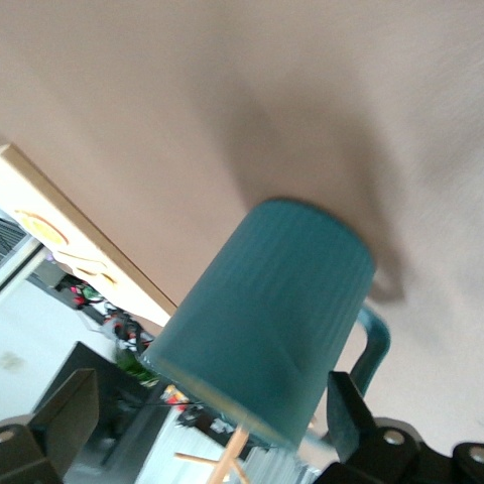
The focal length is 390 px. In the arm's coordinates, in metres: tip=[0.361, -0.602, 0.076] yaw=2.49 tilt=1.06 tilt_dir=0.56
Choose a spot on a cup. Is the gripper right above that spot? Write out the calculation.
Cup: pixel (269, 323)
Where the gripper would land: (211, 394)
Gap right in the picture ≈ 0.008 m
Gap up in the picture ≈ 0.021 m
Picture right, in the arm's axes = (cos(yaw), sin(yaw)) = (cos(2.49), sin(2.49)) = (-0.795, 0.606)
Picture up, in the arm's axes = (-sin(yaw), cos(yaw)) = (-0.606, -0.795)
Move = gap right · picture right + gap up · picture up = 0.008 · (-0.795, 0.606) + 0.021 · (-0.606, -0.795) = (-0.019, -0.012) m
Target = tip + move = (0.361, -0.602) + (-0.019, -0.012) = (0.342, -0.614) m
Distance to move = √((-0.019)² + (-0.012)²) = 0.022 m
Lined up (within 0.02 m)? 0.022 ≥ 0.02, so no
